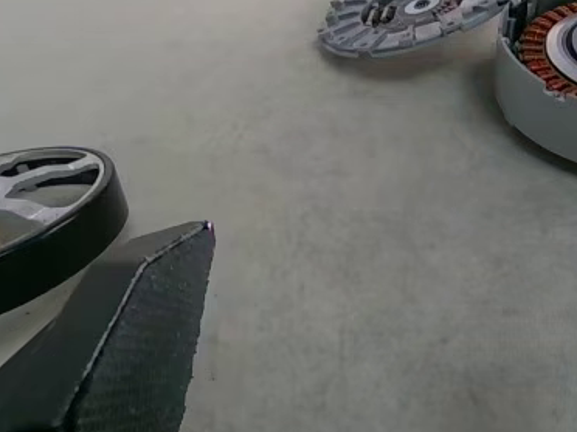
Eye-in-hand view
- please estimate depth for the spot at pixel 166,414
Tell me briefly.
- Somewhere near 8.1 centimetres.
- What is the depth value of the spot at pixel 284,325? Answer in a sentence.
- Its depth is about 17.1 centimetres.
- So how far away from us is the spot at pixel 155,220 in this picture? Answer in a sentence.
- It's roughly 20.7 centimetres from the lens.
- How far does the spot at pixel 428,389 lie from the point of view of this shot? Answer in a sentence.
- It's roughly 15.0 centimetres from the lens.
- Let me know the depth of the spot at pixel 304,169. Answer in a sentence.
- That's 21.2 centimetres.
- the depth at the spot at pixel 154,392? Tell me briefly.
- 7.8 centimetres from the camera.
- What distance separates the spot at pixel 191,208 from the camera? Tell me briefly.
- 20.8 centimetres from the camera.
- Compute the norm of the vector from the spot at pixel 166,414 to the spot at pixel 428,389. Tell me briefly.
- Straight line: 8.7 centimetres.
